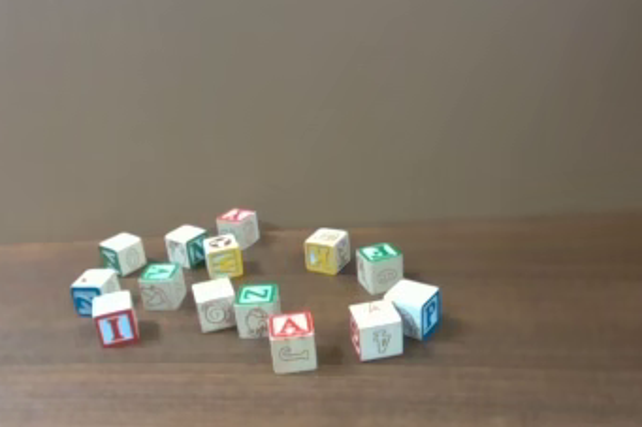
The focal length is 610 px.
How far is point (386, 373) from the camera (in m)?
0.409
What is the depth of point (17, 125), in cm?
63.5
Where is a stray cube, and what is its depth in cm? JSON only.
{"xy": [211, 290], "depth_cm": 48.1}
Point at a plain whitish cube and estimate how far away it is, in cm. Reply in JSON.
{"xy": [379, 337], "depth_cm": 41.6}
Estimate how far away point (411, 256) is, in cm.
55.8
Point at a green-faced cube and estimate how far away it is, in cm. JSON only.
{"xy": [379, 258], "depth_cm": 49.6}
